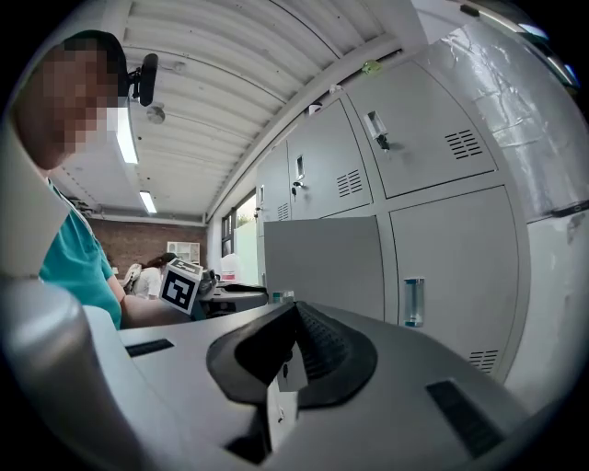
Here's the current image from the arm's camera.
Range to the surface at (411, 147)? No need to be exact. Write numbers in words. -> Twenty-three centimetres.
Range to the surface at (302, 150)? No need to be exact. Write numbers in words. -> Forty-nine centimetres.
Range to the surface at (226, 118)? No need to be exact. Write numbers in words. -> One hundred twenty-seven centimetres.
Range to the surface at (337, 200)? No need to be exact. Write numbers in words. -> Thirty-eight centimetres.
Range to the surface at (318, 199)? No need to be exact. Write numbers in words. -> Forty-two centimetres.
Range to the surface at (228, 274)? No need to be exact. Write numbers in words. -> One hundred fifty-four centimetres.
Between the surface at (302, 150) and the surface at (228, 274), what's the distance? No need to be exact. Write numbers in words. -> One hundred fifty-seven centimetres.
